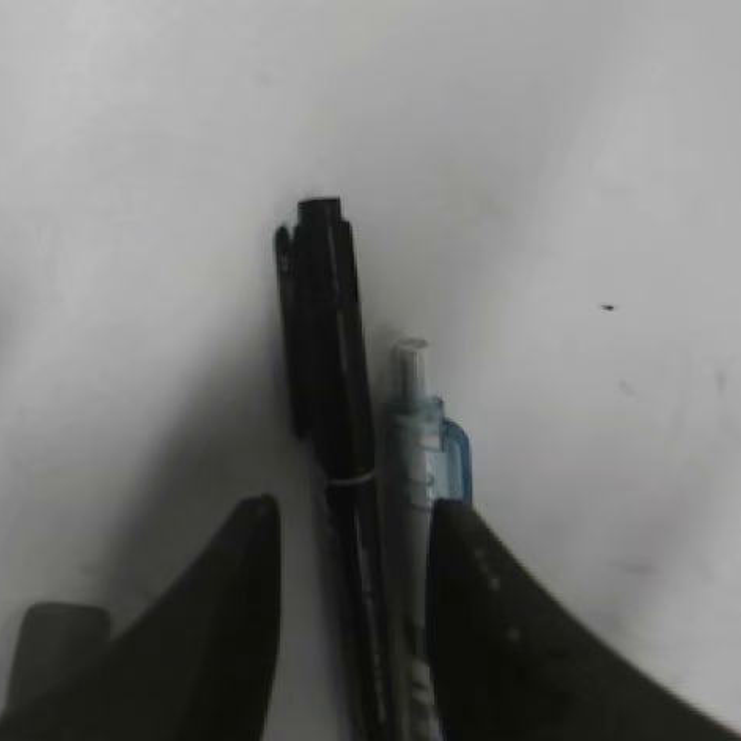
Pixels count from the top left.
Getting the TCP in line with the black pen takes 0.2 inches left and 1.4 inches up.
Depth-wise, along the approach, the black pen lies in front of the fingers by 0.9 inches.
